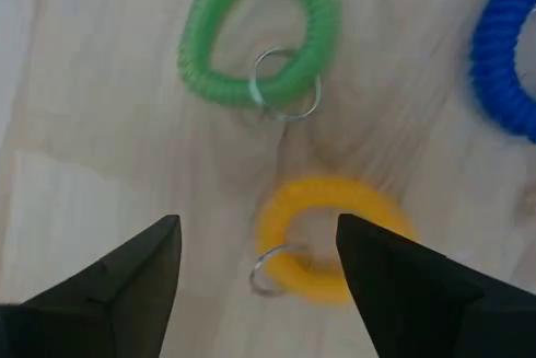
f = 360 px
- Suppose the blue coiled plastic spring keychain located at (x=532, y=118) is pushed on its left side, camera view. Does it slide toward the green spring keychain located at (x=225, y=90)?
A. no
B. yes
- A
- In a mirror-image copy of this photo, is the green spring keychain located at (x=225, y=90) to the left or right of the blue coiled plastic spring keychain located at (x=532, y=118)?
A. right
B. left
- A
